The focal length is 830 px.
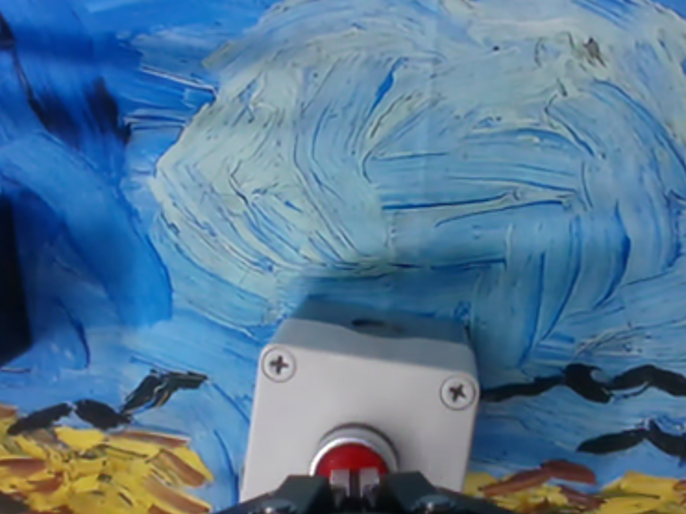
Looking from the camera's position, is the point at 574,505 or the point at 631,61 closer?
the point at 631,61

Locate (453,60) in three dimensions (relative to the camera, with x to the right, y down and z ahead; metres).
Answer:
(0.045, -0.080, 0.336)

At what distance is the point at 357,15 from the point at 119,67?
0.100m

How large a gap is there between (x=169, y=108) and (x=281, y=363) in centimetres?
13.1

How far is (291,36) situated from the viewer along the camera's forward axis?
340 mm

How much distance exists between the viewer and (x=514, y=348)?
0.350 m

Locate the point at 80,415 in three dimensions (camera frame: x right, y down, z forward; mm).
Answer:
(-115, 70, 372)

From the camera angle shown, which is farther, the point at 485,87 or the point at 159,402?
the point at 159,402

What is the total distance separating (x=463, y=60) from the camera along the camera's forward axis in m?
0.335

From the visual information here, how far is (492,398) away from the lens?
1.161ft

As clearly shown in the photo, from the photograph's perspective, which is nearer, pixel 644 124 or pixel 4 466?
pixel 644 124

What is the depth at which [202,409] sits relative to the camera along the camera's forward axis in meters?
0.366

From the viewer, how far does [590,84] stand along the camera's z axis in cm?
33.2

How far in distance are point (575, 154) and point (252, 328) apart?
153mm

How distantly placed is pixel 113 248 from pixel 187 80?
0.256 feet

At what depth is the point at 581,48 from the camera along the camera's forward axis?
0.331m

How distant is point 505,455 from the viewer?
1.171ft
